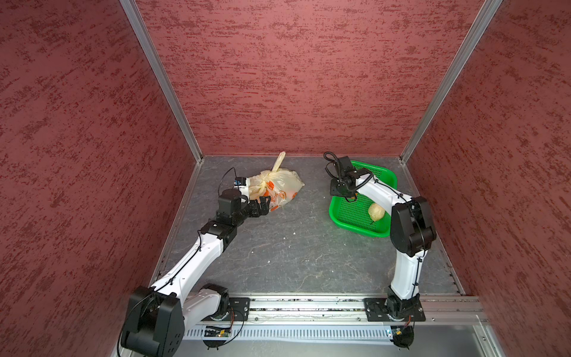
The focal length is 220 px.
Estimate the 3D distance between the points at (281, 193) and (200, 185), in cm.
45.2
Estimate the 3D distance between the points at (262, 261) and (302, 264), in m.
0.16
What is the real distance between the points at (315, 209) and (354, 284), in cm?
35.0
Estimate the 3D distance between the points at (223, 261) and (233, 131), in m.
0.64
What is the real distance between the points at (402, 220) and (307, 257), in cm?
46.2
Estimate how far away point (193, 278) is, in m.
0.48
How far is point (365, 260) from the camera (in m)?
0.87
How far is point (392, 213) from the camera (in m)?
0.55
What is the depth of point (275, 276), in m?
0.83
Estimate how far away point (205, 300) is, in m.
0.58
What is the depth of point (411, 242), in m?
0.53
